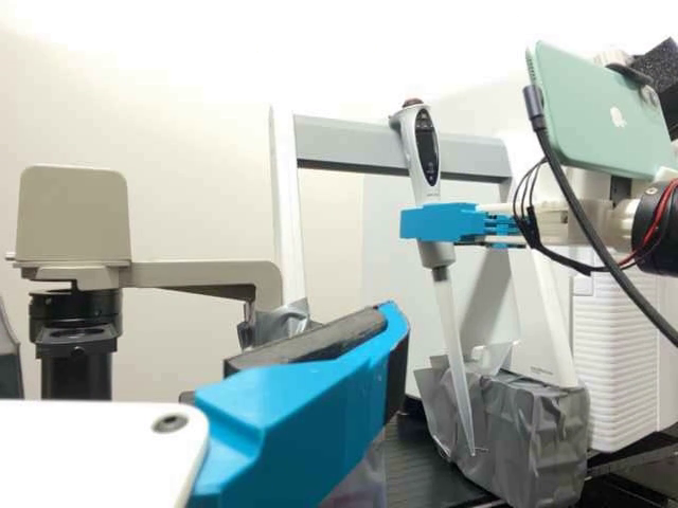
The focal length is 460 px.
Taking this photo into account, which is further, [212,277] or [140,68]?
[140,68]

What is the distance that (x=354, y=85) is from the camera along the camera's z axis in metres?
1.137

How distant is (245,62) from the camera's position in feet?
3.465

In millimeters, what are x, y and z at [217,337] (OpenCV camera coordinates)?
(-293, 201, 1122)

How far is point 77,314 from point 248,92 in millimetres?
841

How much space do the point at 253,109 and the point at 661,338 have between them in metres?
0.881

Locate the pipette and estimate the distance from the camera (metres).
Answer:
(424, 148), 0.421 metres

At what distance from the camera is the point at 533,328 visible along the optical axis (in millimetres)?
491

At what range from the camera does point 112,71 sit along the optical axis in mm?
965

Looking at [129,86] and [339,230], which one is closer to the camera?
[129,86]

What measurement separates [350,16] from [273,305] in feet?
3.221

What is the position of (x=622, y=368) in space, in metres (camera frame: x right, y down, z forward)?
(0.302, 0.122, 0.498)

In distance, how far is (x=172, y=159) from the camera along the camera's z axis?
3.291ft

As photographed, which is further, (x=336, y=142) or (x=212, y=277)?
(x=336, y=142)

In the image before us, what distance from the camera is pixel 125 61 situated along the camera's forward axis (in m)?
0.974

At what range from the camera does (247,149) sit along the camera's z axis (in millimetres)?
1059

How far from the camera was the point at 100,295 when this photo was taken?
0.332 metres

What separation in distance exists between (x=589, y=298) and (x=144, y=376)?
939mm
